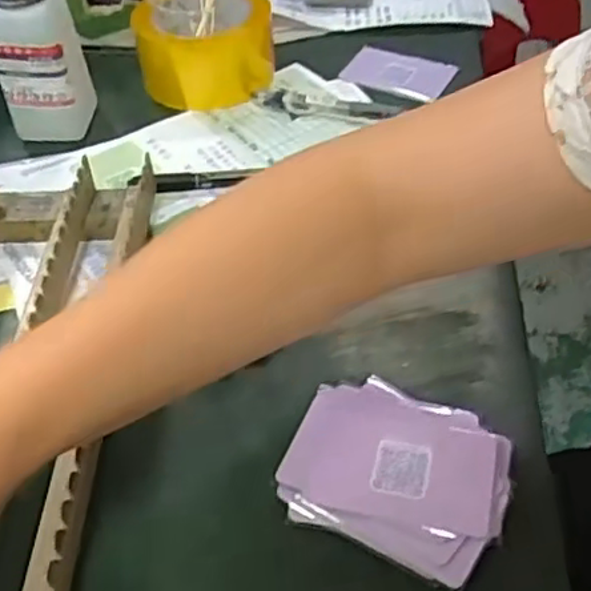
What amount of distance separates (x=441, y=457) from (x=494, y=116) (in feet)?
0.537

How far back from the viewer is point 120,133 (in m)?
0.599

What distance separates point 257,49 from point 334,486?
39.0cm

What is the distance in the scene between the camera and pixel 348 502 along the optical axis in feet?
1.200

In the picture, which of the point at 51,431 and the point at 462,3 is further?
the point at 462,3

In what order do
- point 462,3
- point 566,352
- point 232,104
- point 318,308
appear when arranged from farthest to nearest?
point 566,352, point 462,3, point 232,104, point 318,308

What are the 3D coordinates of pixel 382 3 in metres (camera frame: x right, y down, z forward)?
(0.079, -0.263, 0.707)

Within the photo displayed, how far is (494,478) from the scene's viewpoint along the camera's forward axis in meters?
0.372

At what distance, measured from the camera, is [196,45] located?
58.3 centimetres

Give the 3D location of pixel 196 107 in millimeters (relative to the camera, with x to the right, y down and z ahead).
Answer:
(-80, -151, 630)

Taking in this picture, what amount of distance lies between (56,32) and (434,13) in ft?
1.079

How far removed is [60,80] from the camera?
0.559 m

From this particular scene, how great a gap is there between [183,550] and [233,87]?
382 millimetres

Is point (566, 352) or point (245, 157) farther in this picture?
point (566, 352)

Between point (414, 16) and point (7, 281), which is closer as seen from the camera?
point (7, 281)

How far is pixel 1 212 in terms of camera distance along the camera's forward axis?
0.515m

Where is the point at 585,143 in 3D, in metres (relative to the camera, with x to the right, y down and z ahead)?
(0.107, -0.056, 0.290)

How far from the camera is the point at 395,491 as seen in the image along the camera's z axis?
369 millimetres

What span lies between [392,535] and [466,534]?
34mm

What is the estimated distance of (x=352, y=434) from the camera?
38.8 cm

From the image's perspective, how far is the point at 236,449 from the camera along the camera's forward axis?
0.404m

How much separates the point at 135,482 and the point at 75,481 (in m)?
0.045

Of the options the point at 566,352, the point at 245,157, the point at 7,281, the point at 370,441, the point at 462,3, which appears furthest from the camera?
the point at 566,352
